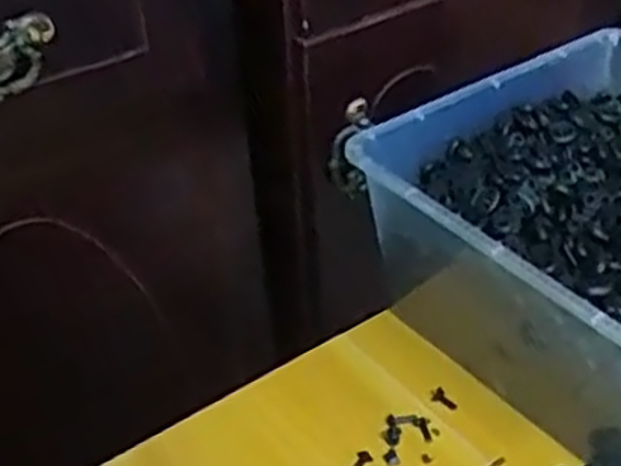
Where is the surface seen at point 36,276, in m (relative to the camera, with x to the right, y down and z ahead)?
(-0.189, 0.032, 0.683)

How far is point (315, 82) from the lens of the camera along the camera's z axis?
734mm

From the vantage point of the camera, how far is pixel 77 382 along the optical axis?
72.7 cm

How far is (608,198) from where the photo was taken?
61.8cm

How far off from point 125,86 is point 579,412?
37.5cm

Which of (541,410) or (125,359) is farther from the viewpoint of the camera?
(125,359)

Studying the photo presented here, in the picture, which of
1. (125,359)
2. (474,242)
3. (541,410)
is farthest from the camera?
(125,359)

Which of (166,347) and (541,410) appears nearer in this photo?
(541,410)

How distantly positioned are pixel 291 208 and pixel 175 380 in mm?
180

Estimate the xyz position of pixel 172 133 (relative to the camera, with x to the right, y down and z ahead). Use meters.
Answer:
(-0.099, -0.072, 0.719)

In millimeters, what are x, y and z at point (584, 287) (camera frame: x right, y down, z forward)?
(167, 32, 552)

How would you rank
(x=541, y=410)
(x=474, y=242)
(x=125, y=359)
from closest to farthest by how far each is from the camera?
(x=474, y=242) < (x=541, y=410) < (x=125, y=359)

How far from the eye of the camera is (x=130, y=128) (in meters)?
0.69

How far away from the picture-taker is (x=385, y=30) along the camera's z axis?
743 mm

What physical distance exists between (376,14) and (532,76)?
0.437 feet

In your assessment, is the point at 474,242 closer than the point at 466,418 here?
Yes

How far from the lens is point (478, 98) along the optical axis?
2.326ft

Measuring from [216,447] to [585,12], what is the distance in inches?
22.62

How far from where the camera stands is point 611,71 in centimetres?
77.6

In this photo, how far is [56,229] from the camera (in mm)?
674

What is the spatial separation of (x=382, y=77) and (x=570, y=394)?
308 millimetres

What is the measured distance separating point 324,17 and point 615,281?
0.29 m

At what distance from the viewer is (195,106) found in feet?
2.32
